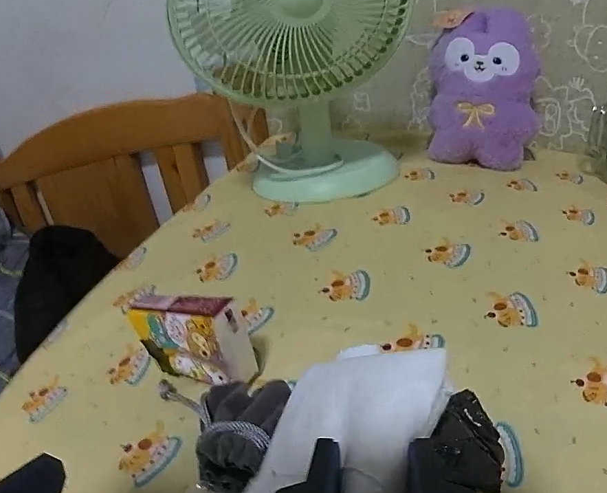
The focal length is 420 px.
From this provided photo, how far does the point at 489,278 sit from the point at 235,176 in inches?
14.57

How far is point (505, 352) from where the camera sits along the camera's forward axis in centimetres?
22.1

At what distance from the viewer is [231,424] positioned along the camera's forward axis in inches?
6.55

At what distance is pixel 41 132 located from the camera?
0.847 meters

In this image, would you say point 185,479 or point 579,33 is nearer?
point 185,479

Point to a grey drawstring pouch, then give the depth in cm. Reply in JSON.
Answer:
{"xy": [238, 432], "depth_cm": 16.3}

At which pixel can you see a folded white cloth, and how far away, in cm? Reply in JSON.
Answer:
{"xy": [368, 411], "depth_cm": 12.1}

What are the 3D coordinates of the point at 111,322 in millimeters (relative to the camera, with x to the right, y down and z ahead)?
(-157, 53, 317)

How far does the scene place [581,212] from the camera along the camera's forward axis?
35.8cm

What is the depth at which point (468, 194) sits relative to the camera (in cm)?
41.3

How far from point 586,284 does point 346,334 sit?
184 mm

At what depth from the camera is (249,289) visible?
1.048 feet

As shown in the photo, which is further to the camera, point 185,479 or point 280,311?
point 280,311

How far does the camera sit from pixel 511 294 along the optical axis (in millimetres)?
265

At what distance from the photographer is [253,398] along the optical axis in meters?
0.186

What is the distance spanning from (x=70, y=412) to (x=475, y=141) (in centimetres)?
48.2

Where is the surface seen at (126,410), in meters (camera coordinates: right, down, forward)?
(-0.112, 0.094, 0.231)

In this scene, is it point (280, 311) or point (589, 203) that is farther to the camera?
point (589, 203)

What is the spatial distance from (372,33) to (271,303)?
25.4 centimetres
